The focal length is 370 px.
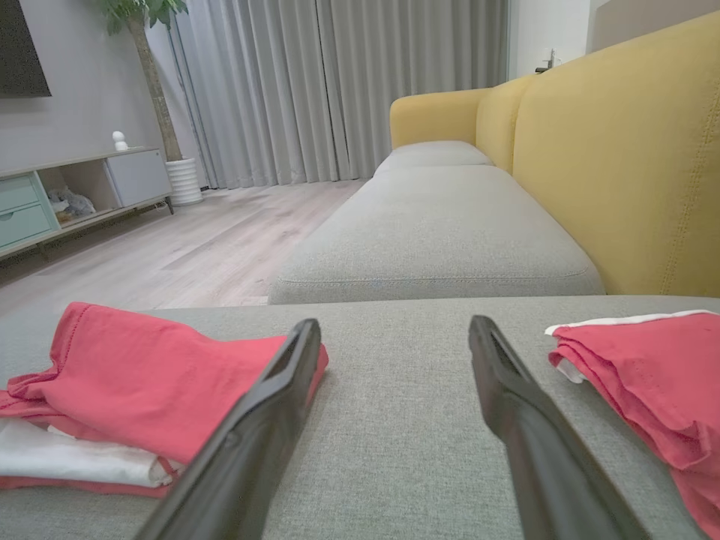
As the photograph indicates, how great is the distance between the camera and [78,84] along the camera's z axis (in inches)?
104.88

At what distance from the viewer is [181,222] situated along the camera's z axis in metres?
2.708

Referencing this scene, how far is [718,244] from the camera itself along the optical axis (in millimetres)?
436

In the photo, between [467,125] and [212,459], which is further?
[467,125]

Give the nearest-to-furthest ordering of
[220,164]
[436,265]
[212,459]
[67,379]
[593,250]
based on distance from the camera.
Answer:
[212,459] < [67,379] < [436,265] < [593,250] < [220,164]

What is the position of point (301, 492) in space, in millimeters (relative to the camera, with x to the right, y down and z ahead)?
(-32, 122, 196)

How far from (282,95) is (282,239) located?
2122mm

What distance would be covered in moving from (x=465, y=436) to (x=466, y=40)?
367.8 centimetres

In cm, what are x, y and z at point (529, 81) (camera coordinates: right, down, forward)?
(64.6, -72.0, 140.5)

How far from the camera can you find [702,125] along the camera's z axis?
0.419 meters

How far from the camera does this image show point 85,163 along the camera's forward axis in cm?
245.1

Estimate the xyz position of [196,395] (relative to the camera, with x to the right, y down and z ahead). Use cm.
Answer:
(-10.3, 8.0, 23.7)

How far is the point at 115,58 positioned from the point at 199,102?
81.9 centimetres

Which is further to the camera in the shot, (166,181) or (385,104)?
(385,104)

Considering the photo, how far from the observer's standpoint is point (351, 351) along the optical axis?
0.317 m

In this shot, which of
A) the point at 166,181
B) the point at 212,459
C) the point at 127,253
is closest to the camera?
the point at 212,459

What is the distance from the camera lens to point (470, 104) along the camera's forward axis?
251.4 cm

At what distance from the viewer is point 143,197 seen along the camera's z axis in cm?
269.1

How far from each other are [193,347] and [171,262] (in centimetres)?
179.9

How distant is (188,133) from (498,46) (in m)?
2.955

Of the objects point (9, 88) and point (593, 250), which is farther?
point (9, 88)

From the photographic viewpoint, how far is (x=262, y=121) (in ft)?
12.131

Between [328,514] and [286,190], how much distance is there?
3.494m
